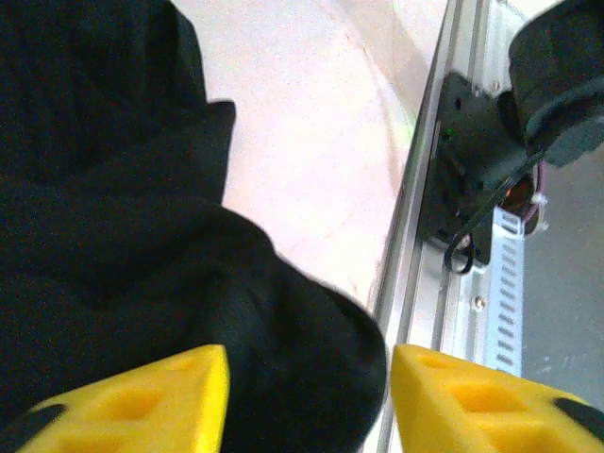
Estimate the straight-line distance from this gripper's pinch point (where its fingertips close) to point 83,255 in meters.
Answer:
0.112

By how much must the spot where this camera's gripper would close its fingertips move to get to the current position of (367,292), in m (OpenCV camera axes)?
(0.043, 0.011, 0.162)

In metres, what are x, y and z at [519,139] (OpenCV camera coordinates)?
(0.157, -0.063, 0.267)

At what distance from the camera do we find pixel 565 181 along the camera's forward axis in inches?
16.38

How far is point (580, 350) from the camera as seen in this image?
0.335 meters

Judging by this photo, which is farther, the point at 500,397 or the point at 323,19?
the point at 323,19

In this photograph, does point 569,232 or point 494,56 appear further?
point 494,56

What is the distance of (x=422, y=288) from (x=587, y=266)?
0.231 metres

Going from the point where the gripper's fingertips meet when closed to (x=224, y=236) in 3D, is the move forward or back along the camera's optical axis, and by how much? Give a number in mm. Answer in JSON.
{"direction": "forward", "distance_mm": 78}

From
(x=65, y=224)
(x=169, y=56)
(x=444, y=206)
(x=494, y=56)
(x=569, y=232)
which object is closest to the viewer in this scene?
(x=65, y=224)

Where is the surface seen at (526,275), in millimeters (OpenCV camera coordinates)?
(204, 45, 335)

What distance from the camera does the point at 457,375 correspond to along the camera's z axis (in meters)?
0.073

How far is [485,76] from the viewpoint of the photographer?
16.14 inches

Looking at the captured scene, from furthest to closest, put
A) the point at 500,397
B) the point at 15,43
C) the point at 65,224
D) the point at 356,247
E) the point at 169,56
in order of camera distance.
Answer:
1. the point at 356,247
2. the point at 169,56
3. the point at 15,43
4. the point at 65,224
5. the point at 500,397

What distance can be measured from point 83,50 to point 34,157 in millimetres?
65

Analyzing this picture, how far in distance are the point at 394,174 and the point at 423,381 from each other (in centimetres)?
24.9

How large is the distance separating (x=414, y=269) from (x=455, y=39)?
0.288m

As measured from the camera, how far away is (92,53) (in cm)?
20.1

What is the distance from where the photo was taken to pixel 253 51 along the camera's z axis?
0.925 ft

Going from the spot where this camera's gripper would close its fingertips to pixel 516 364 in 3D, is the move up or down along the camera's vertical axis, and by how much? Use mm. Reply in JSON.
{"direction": "down", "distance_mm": 76}

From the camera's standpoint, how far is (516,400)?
0.065 meters

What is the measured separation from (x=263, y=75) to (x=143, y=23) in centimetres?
9.1

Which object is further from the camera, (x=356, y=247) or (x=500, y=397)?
(x=356, y=247)

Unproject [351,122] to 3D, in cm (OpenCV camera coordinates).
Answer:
(4.0, -8.4, 30.2)

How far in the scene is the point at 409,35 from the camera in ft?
1.235

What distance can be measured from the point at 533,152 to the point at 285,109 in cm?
17.8

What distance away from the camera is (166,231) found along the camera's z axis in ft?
0.541
